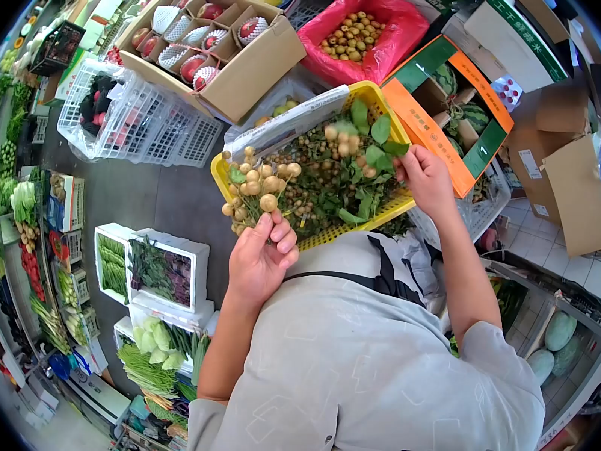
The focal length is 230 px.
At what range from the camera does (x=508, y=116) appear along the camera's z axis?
0.52 metres

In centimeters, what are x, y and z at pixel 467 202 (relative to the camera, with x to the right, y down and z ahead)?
(79.3, -11.2, 88.3)

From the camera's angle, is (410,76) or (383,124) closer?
(383,124)

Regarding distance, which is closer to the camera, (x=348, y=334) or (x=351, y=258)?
(x=348, y=334)

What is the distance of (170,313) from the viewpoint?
130.0 centimetres

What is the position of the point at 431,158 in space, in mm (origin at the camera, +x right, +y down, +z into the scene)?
(206, -106, 309)

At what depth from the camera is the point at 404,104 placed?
1.828 ft

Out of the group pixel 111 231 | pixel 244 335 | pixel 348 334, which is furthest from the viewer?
pixel 111 231

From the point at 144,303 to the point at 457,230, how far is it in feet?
5.99

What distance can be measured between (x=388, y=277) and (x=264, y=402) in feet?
0.76

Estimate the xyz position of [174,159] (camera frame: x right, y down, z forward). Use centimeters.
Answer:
(-70.3, -36.7, 111.2)

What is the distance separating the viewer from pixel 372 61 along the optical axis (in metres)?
0.53

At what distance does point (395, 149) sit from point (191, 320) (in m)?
1.48

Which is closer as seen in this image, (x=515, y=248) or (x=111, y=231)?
(x=515, y=248)

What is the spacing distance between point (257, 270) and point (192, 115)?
1069 millimetres

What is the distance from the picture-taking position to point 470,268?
305mm

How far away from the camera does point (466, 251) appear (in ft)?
0.99

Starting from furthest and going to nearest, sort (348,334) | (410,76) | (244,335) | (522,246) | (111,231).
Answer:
(111,231)
(522,246)
(410,76)
(244,335)
(348,334)

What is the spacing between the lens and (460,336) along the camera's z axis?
32.5 centimetres

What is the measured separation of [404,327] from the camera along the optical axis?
250mm

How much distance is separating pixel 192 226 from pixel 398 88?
1497 millimetres

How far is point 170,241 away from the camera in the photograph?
135.2 centimetres

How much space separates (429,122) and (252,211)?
57.4cm
